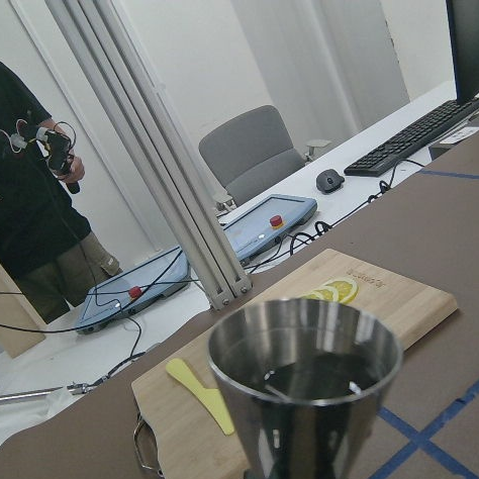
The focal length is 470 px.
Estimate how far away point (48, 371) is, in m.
1.095
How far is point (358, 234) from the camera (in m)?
0.692
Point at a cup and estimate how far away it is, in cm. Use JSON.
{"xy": [304, 368], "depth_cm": 22.0}
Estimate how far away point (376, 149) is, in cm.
111.5
